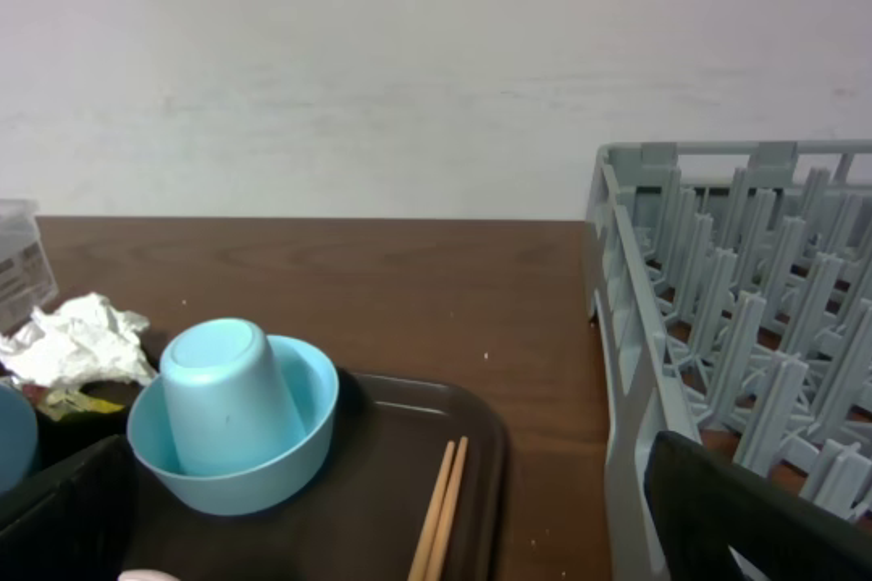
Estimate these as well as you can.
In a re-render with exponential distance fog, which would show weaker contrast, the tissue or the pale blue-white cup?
The tissue.
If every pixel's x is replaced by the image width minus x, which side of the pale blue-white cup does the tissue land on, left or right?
Right.
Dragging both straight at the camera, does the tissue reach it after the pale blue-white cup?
Yes.
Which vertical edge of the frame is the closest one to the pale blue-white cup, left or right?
Left.
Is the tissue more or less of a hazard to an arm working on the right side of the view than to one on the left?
Less.
